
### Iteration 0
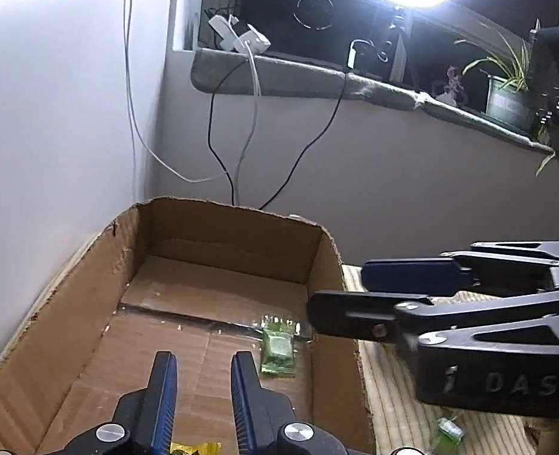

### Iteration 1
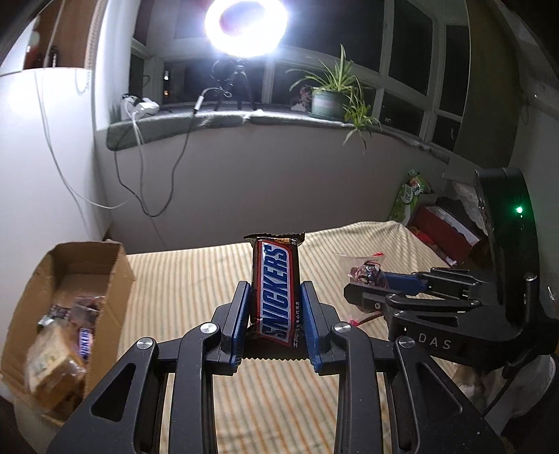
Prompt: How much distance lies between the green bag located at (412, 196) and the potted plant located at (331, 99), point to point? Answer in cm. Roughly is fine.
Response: About 55 centimetres.

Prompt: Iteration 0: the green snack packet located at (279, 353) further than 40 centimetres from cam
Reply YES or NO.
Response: NO

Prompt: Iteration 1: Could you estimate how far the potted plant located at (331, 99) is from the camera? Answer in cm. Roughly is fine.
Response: Roughly 61 centimetres from the viewpoint.

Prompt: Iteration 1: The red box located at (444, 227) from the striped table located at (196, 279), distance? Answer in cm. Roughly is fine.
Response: That's roughly 93 centimetres.

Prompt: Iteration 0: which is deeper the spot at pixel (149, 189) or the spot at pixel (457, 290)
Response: Looks like the spot at pixel (149, 189).

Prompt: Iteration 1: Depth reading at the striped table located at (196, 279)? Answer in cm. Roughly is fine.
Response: Around 30 centimetres.

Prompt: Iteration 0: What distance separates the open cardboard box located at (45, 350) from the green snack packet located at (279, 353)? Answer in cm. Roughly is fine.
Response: About 16 centimetres, straight-line.

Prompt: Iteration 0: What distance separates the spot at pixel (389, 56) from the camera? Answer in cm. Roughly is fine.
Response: The camera is 73 centimetres from the spot at pixel (389, 56).

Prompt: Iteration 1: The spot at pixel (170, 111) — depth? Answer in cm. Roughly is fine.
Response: About 64 centimetres.

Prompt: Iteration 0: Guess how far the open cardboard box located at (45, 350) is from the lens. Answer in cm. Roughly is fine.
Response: Roughly 16 centimetres from the viewpoint.

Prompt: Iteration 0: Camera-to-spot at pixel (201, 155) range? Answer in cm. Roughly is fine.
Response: Around 67 centimetres.

